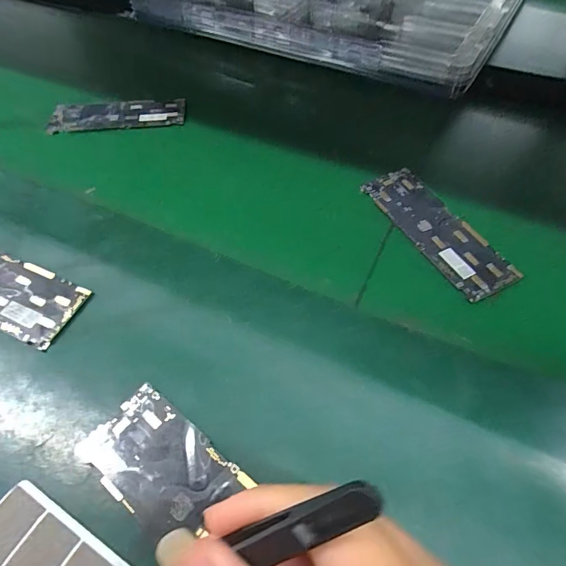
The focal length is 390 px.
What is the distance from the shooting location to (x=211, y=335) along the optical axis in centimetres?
22.9

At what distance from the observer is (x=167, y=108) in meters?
0.372

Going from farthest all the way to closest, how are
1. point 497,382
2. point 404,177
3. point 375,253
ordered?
point 404,177, point 375,253, point 497,382

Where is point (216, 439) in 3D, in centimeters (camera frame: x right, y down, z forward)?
(-3.3, 7.8, 19.3)

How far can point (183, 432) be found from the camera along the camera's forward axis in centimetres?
19.5

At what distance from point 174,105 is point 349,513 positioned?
1.233 ft

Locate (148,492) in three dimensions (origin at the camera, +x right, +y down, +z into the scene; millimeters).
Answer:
(-62, 98, 181)

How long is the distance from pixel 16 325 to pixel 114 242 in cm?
7.8

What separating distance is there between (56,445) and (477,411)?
0.212 meters

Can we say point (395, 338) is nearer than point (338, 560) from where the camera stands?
No

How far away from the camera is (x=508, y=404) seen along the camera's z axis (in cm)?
19.6

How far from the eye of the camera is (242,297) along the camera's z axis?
0.791 ft

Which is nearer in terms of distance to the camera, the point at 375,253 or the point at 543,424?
the point at 543,424

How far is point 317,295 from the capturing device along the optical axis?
239mm

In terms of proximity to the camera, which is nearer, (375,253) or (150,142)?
(375,253)

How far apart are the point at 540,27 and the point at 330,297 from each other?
1.592 feet

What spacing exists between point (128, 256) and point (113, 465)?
0.134 m

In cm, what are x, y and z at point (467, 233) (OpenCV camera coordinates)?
(13.1, -3.5, 27.6)

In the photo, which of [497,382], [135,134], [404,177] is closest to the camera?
[497,382]

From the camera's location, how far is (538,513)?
16.9 centimetres

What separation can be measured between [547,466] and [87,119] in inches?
16.80

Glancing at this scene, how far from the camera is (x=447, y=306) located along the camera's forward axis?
0.237m

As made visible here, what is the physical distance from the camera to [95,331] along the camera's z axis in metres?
0.232
